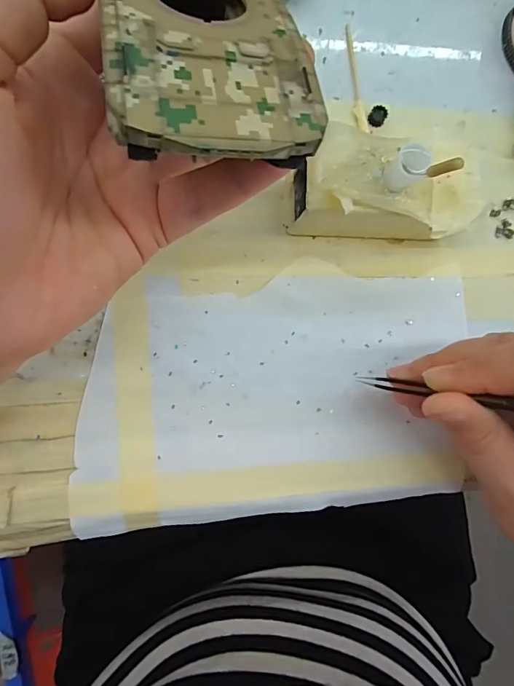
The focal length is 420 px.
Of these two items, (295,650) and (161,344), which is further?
(295,650)

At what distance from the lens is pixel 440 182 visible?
0.183 meters

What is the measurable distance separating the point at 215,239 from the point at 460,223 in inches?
4.27

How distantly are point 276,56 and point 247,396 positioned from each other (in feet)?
0.441

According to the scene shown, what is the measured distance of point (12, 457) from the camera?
6.91 inches

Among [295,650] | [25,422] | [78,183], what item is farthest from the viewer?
[295,650]

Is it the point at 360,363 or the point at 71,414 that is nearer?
the point at 71,414

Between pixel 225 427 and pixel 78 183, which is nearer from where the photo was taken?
pixel 78 183

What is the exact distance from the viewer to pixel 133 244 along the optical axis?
0.144 m

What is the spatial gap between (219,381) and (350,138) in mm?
118

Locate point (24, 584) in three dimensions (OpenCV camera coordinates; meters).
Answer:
(-0.254, 0.263, 0.463)

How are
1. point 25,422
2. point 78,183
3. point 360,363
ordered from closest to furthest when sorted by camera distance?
point 78,183 → point 25,422 → point 360,363

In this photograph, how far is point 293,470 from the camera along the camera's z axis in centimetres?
19.8

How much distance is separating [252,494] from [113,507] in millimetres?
62

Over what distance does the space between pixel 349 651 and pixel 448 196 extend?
10.15 inches

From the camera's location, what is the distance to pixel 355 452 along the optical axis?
20.3 cm

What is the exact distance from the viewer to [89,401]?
0.186 meters

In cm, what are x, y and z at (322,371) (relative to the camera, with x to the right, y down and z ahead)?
(3.2, 1.4, 20.3)

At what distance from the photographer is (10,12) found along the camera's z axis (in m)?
0.092

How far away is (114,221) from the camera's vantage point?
0.464ft

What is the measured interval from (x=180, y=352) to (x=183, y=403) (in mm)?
24

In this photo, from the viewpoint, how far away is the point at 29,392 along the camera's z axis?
18.4cm

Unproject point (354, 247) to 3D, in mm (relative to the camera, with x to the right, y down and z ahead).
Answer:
(48, -47, 210)
